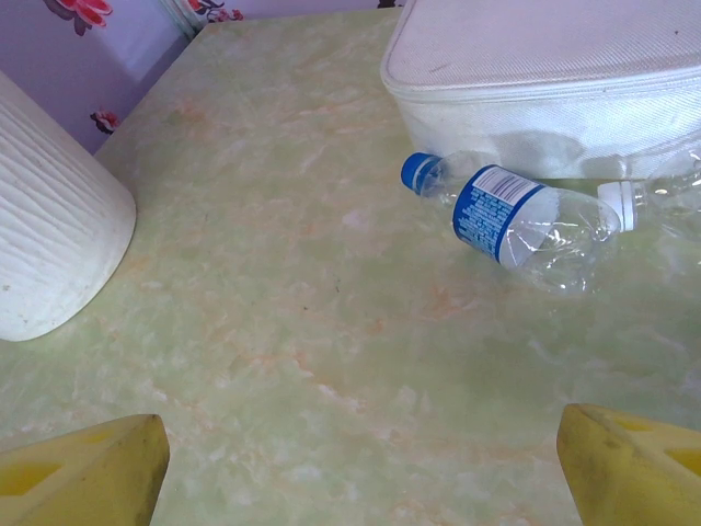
Name the object, the white cap at x=617, y=194 or the blue-and-white label, that is closer to the gripper's fingertips.
blue-and-white label
Given a maximum fingertip travel of 100 mm, is the white box at x=567, y=88 out of reach of the gripper? (yes/no)
Yes
which way should the blue-capped bottle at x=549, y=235 move sideways to be horizontally centered in the image? one word please.
left
with the blue-capped bottle as reference, is the white box at x=567, y=88 up or down in the image
up
Would the fingertips undershoot the blue-capped bottle if the gripper advanced 400 mm? (yes/no)
No
